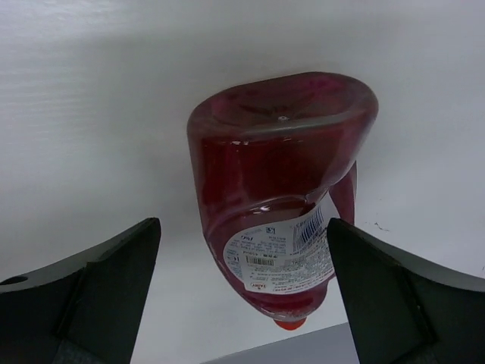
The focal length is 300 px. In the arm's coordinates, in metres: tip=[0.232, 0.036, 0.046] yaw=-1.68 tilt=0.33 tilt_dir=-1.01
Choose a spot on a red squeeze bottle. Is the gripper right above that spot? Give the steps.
Red squeeze bottle: at (275, 143)
Spot straight below the gripper: (242, 223)
Gap right in the image ≈ 0.010 m
Gap up in the image ≈ 0.052 m
Image right, in the arm's axes = (cos(yaw), sin(yaw)) = (cos(-1.68), sin(-1.68)) = (-0.109, -0.994)
Image up, in the arm's axes = (-sin(yaw), cos(yaw)) = (0.994, -0.109)
Move = gap right × image right + gap up × image up = 0.010 × (-0.109, -0.994) + 0.052 × (0.994, -0.109) = (0.051, -0.016) m
Goal = tip + move = (0.232, 0.036) + (0.051, -0.016) = (0.283, 0.020) m
Length of the move = √(0.051² + (-0.016)²) = 0.053 m
Lined up (within 0.02 m)? 0.053 ≥ 0.02, so no
